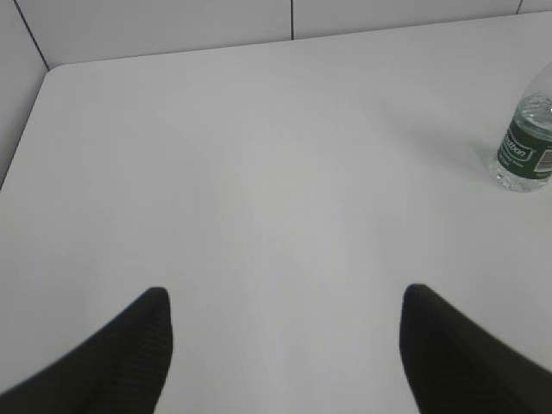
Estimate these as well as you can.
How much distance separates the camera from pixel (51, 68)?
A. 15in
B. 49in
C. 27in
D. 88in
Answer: C. 27in
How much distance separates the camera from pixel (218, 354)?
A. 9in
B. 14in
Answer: B. 14in
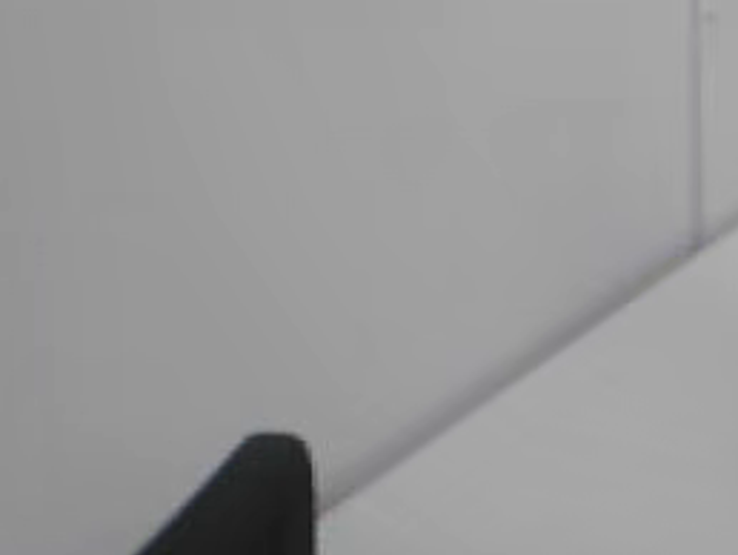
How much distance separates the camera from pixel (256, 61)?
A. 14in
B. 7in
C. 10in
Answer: A. 14in
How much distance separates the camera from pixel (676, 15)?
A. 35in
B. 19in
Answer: B. 19in
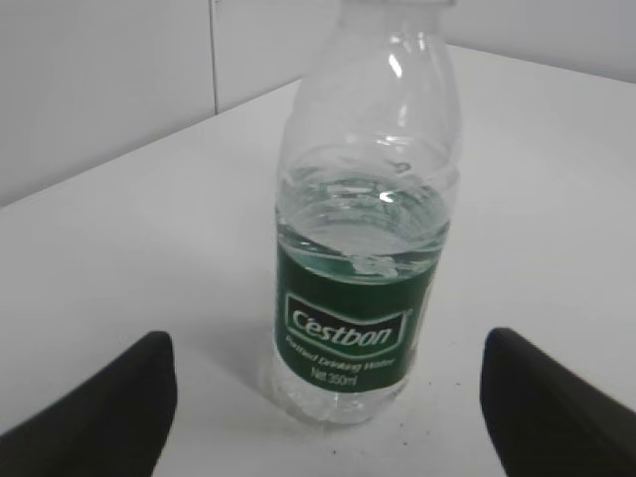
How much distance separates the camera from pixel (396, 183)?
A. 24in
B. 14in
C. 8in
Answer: B. 14in
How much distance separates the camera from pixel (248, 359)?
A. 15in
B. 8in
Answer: B. 8in
